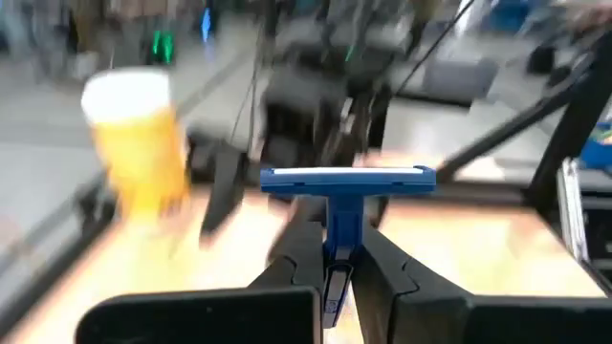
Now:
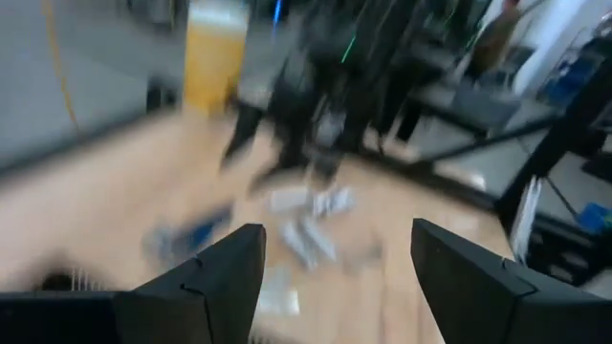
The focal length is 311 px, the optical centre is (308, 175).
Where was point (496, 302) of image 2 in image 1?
on the gripper
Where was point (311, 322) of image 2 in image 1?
out of view
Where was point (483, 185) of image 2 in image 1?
[501, 176]
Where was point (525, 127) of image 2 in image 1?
[541, 106]
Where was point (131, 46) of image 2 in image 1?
[64, 118]
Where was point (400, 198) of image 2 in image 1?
[424, 234]
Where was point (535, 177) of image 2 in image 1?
[568, 159]
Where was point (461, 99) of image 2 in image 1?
[433, 76]
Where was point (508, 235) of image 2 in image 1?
[555, 228]
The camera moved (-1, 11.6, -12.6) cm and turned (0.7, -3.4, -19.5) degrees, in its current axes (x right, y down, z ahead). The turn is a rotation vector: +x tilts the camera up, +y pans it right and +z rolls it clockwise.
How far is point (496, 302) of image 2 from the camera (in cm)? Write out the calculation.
In image 1: it moves with the camera, so can't triangulate
Depth ≈ 6.4 cm
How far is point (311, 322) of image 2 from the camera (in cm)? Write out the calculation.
In image 1: out of view, so can't triangulate
Depth ≈ 34.0 cm
